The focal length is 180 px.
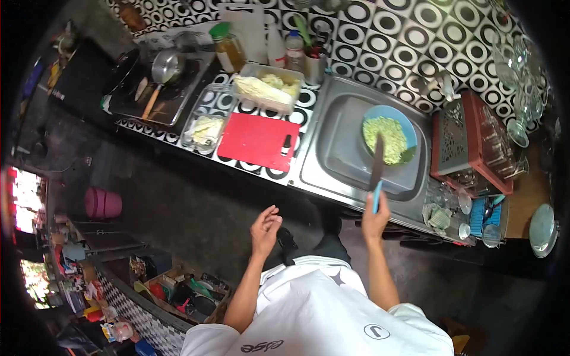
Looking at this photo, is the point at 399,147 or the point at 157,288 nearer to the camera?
the point at 399,147

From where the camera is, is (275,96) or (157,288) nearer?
(275,96)

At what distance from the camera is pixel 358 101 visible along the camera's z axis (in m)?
0.604

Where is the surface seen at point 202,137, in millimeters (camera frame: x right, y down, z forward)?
(-324, -159, 651)

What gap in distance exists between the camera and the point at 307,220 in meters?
1.328

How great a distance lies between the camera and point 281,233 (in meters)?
1.336

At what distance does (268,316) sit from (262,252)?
0.542 feet

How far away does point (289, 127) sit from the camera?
646 mm

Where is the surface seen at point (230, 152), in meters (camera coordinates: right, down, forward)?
(-0.205, -0.095, 0.651)

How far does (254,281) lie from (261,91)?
57.1 cm

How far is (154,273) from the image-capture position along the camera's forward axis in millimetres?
1047

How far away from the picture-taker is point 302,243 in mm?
1375

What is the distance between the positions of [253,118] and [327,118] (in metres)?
0.289

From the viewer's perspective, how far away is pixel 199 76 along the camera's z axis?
1.951 ft

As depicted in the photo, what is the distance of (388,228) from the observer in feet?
2.384

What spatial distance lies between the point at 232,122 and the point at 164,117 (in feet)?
0.978

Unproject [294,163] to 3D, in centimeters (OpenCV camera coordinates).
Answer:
(2.9, -5.1, 62.7)

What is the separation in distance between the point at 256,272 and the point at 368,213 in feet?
1.014

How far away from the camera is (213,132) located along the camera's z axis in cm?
62.4

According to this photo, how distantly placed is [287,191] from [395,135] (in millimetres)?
849
